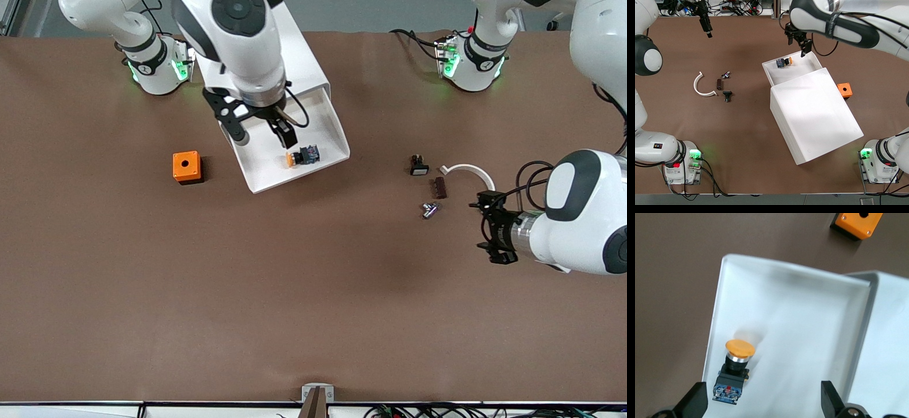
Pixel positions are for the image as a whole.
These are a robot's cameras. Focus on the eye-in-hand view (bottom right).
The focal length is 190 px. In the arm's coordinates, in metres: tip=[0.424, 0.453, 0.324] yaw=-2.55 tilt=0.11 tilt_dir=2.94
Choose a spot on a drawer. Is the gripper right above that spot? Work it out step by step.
Drawer: pixel (781, 288)
Spot straight below the gripper: (762, 339)
Error right in the picture: about 0.028 m
Error up in the picture: about 0.073 m
Picture right, in the arm's axes = (cos(yaw), sin(yaw)) = (cos(-2.55), sin(-2.55)) = (-0.830, -0.558)
Picture up, in the arm's axes = (-sin(yaw), cos(yaw)) = (0.558, -0.830)
Move = error right * picture right + error up * picture up = 0.028 * (-0.830, -0.558) + 0.073 * (0.558, -0.830) = (0.017, -0.076) m
Target = tip + move = (0.424, 0.453) + (0.017, -0.076) = (0.441, 0.377) m
Distance to move = sqrt(0.017^2 + (-0.076)^2) = 0.078 m
Lined up (within 0.02 m)? 0.078 >= 0.02, so no
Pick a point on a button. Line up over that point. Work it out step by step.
Button: pixel (734, 369)
Spot straight below the gripper: (762, 339)
Error right in the picture: about -0.038 m
Error up in the picture: about -0.030 m
Picture right, in the arm's axes = (cos(yaw), sin(yaw)) = (cos(-2.55), sin(-2.55)) = (-0.830, -0.558)
Picture up, in the arm's axes = (-sin(yaw), cos(yaw)) = (0.558, -0.830)
Move = error right * picture right + error up * picture up = -0.038 * (-0.830, -0.558) + (-0.030) * (0.558, -0.830) = (0.015, 0.046) m
Target = tip + move = (0.424, 0.453) + (0.015, 0.046) = (0.439, 0.499) m
Distance to move = sqrt(0.015^2 + 0.046^2) = 0.048 m
Lined up already (within 0.02 m)? 0.048 >= 0.02, so no
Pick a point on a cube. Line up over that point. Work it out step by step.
Cube: pixel (858, 216)
Spot straight below the gripper: (762, 339)
Error right in the picture: about 0.208 m
Error up in the picture: about 0.212 m
Picture right, in the arm's axes = (cos(yaw), sin(yaw)) = (cos(-2.55), sin(-2.55)) = (-0.830, -0.558)
Picture up, in the arm's axes = (-sin(yaw), cos(yaw)) = (0.558, -0.830)
Move = error right * picture right + error up * picture up = 0.208 * (-0.830, -0.558) + 0.212 * (0.558, -0.830) = (-0.054, -0.292) m
Target = tip + move = (0.424, 0.453) + (-0.054, -0.292) = (0.370, 0.161) m
Distance to move = sqrt((-0.054)^2 + (-0.292)^2) = 0.297 m
Lined up already (within 0.02 m)? 0.297 >= 0.02, so no
